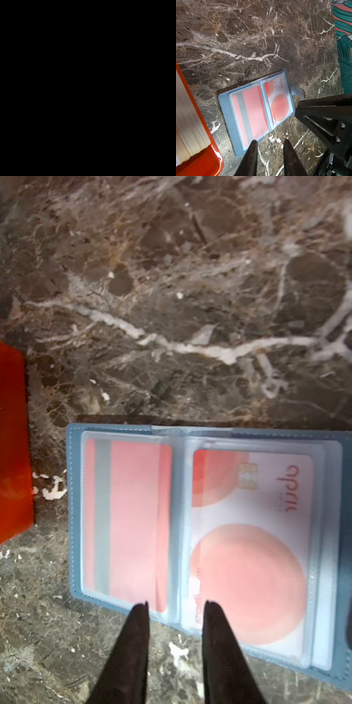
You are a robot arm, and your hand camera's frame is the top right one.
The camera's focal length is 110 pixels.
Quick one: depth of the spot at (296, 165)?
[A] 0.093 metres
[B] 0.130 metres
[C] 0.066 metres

C

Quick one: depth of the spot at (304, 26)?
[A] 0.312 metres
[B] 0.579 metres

A

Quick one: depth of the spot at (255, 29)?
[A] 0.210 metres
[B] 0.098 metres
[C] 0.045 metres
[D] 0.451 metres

A

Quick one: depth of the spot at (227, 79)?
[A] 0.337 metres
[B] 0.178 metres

B

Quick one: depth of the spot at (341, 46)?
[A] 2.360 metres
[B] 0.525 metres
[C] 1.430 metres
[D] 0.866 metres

B

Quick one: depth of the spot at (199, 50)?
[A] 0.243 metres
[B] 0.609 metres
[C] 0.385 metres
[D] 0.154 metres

D

